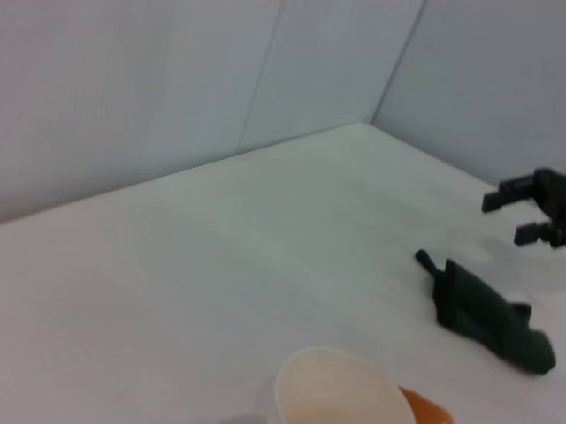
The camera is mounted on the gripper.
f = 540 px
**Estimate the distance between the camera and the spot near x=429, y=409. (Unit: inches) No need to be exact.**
The image puts the spot near x=429, y=409 at a depth of 15in.

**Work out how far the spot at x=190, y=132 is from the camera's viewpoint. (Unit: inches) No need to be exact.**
The camera is separated from the spot at x=190, y=132 by 22in.

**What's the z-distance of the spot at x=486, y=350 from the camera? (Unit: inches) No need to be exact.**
The distance from the camera to the spot at x=486, y=350 is 19in.

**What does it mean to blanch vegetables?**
Boil briefly, then chill in ice water

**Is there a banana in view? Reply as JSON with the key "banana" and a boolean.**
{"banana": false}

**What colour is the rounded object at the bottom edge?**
The rounded object at the bottom edge is white.

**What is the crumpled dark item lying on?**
A pale, flat surface

